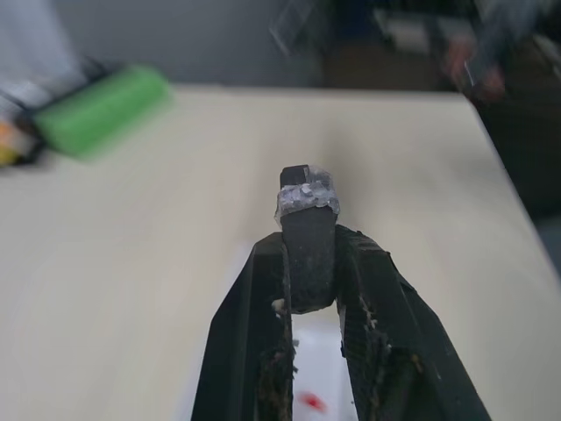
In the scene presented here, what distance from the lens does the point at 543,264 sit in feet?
1.005

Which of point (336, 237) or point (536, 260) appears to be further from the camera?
point (536, 260)

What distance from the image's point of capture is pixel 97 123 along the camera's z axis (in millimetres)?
492

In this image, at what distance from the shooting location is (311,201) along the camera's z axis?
8.4 cm

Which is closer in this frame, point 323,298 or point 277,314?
point 277,314

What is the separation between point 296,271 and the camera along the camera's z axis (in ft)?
0.290

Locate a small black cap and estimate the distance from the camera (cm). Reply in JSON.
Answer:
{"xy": [306, 229], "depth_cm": 8.6}

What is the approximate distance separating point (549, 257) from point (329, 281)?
0.322 metres

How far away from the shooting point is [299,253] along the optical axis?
8.7 cm

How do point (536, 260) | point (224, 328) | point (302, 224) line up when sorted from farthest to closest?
point (536, 260)
point (302, 224)
point (224, 328)

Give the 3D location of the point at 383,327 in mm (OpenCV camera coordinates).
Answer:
(18, 20, 62)

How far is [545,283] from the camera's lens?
11.50 inches

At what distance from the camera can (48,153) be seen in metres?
0.495

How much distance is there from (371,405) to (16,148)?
0.575 meters

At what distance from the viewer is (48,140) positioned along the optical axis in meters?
0.491

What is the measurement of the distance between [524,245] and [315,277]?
322 millimetres

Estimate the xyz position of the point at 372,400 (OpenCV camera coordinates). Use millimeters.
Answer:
(18, 36, 67)
